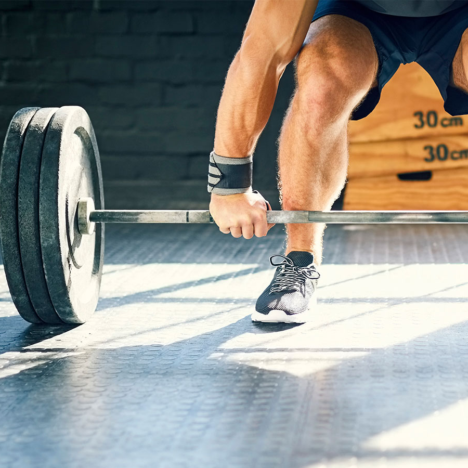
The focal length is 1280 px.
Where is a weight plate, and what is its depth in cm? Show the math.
Pixel: (61, 218)
Opposite edges: (67, 106), (73, 321)
Size in pixels = √((73 − 67)² + (321 − 106)²) = 215 px
True size ≈ 46.3 cm
Distance from the camera = focal length × true size ÷ size in pixels = 1280 × 46.3 ÷ 215 = 275.6 cm
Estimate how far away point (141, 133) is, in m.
4.509
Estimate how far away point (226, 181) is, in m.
2.673
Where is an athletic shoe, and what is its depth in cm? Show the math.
Pixel: (288, 289)
Opposite edges: (272, 320), (309, 252)
Size in pixels = √((309 − 272)² + (320 − 252)²) = 77 px
True size ≈ 17.4 cm
Distance from the camera = focal length × true size ÷ size in pixels = 1280 × 17.4 ÷ 77 = 289.2 cm
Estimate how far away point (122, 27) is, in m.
4.437
